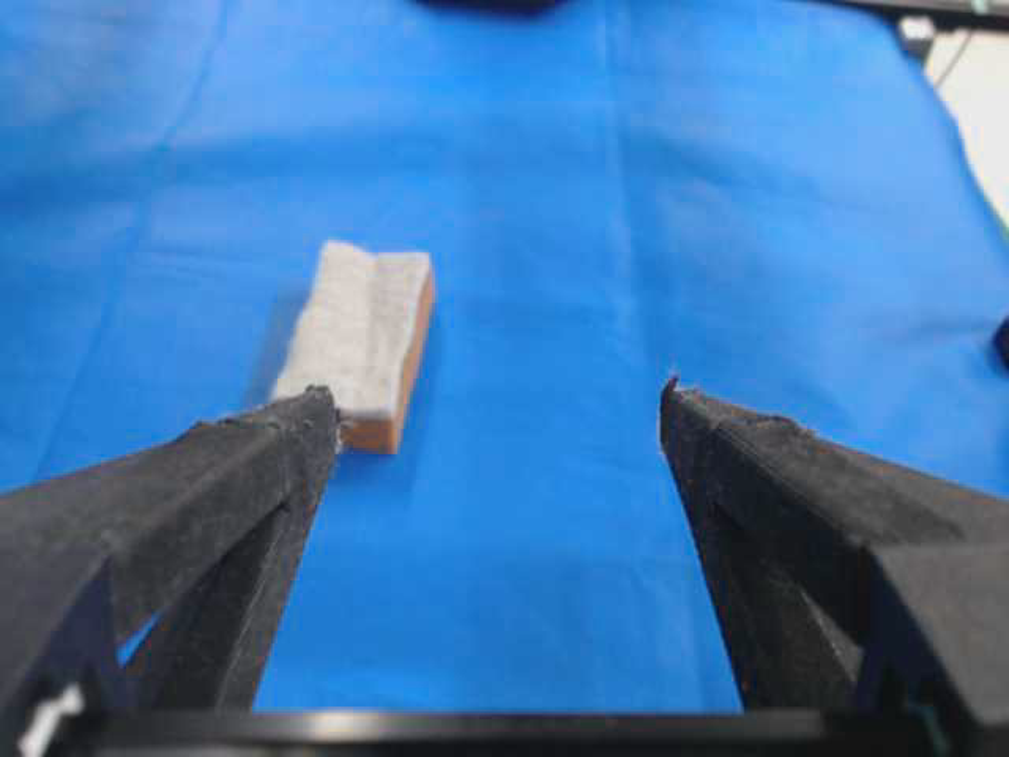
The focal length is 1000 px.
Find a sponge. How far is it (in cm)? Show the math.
Location: (363, 322)
Edge pixels: (297, 327), (419, 358)
Apparent span = sqrt((419 - 297)^2 + (358 - 327)^2) = 126 px
True span: about 5.7 cm
Depth = focal length * true span / apparent span = 1000 * 5.7 / 126 = 45.2 cm
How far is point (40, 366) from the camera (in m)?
0.463
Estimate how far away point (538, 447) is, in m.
0.451
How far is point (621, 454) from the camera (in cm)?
45.0
